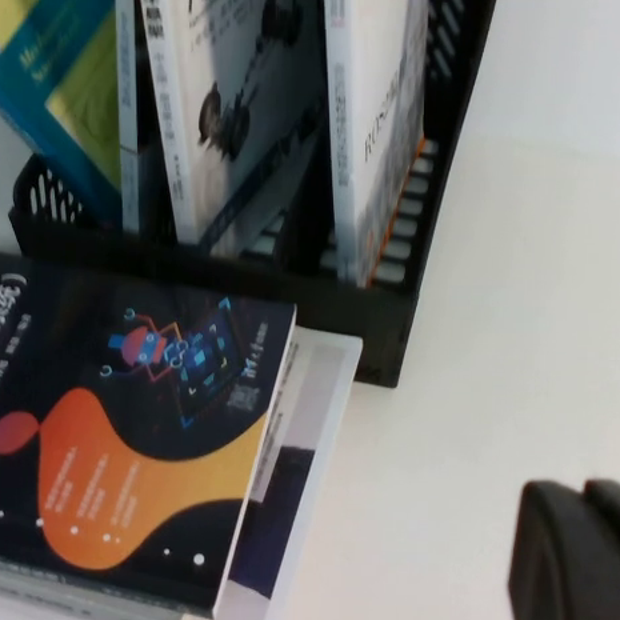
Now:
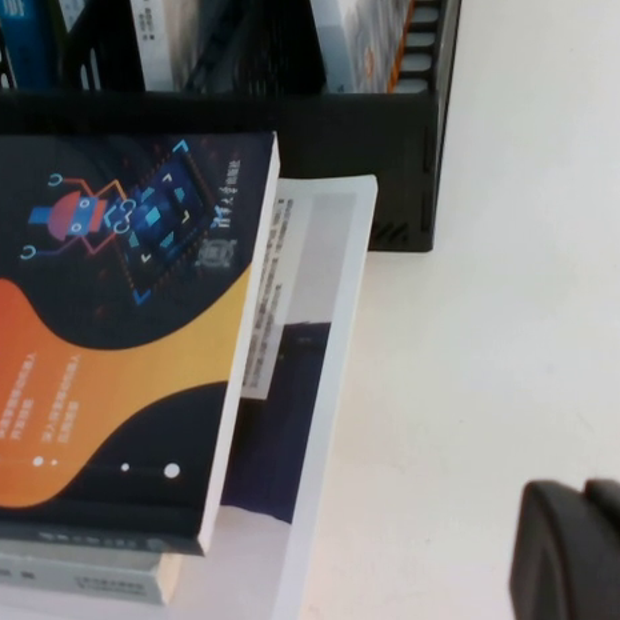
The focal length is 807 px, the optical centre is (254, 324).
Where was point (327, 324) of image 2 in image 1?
[312, 451]
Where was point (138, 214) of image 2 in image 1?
[189, 354]
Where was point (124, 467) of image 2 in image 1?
[166, 551]
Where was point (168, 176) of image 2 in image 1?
[213, 327]
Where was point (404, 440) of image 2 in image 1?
[354, 541]
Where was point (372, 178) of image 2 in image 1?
[360, 340]
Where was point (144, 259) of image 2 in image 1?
[191, 392]
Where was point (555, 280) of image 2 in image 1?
[481, 432]
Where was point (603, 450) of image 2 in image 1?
[493, 570]
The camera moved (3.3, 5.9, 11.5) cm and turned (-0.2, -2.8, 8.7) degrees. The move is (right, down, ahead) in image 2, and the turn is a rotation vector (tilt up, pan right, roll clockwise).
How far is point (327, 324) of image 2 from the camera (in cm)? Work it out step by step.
In image 1: (312, 451)
Lens distortion: small
Corrected for the turn = (312, 451) rotated by (0.2, 2.8, -8.7) degrees = (370, 436)
Parallax in y = 436 - 324 = 112 px
Pixels from centre = 436 - 324 = 112 px
Depth = (focal length · move down - pixels from centre · move ahead) / parallax = (807 · 5.9 - 112 · 11.5) / 112 = (4761.3 - 1288) / 112 = 3473.3 / 112 = 31.0 cm
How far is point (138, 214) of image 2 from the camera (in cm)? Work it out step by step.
In image 1: (189, 354)
Lens distortion: small
Corrected for the turn = (189, 354) rotated by (0.2, 2.8, -8.7) degrees = (233, 358)
Parallax in y = 358 - 214 = 144 px
Pixels from centre = 358 - 324 = 34 px
Depth = (focal length · move down - pixels from centre · move ahead) / parallax = (807 · 5.9 - 34 · 11.5) / 144 = (4761.3 - 391) / 144 = 4370.3 / 144 = 30.3 cm
